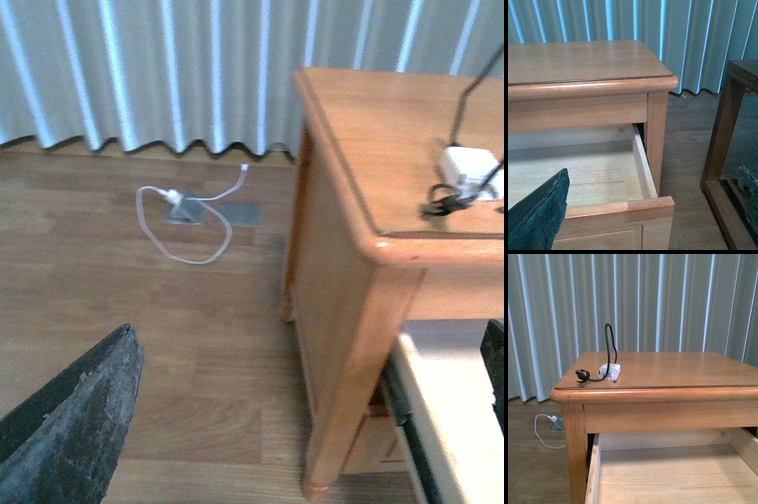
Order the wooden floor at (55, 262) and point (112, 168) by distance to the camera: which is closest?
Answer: The wooden floor at (55, 262)
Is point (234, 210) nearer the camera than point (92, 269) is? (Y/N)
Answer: N
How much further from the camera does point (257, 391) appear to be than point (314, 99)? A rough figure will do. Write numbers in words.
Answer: Eleven inches
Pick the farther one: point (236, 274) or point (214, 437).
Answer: Point (236, 274)
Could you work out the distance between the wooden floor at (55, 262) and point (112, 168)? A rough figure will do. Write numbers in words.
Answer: Twenty-one inches
